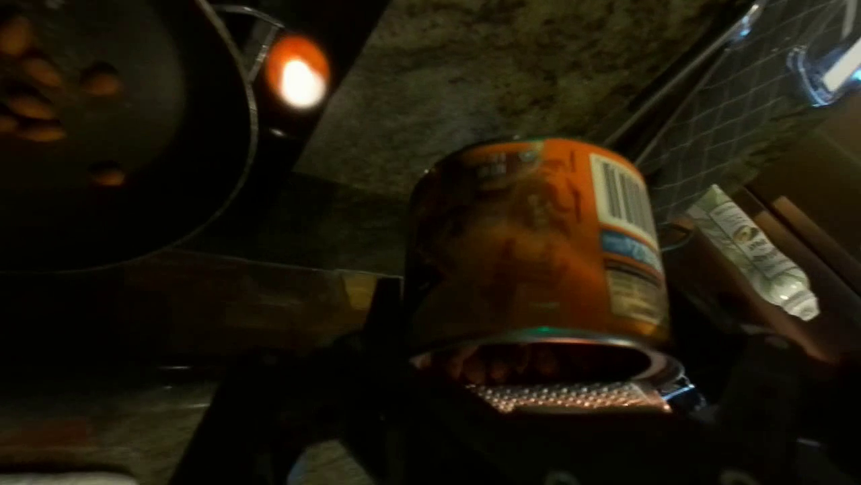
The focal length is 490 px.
Question: With the gripper opened to 0.1m, will the can fit between the fingers? Answer yes or no.
Answer: yes

Question: Is it the can or the frying pan that's closer to the camera?
Answer: the can

